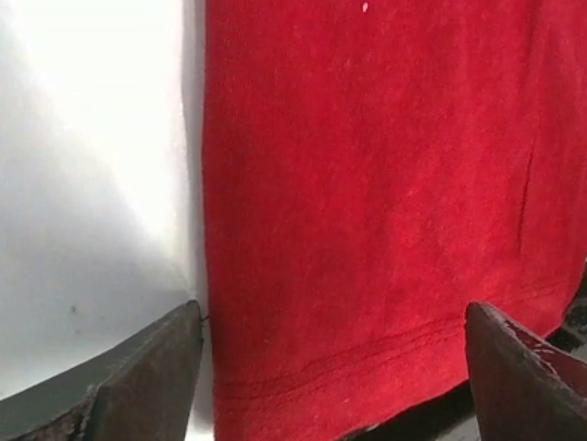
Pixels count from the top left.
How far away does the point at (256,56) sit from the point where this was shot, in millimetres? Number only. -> 140
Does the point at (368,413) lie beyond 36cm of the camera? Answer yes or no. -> no
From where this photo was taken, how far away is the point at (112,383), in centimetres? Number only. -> 9.3
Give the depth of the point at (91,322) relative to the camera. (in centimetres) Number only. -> 14.0
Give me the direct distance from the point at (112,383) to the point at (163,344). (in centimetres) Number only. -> 2.2
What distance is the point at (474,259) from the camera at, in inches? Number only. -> 7.9
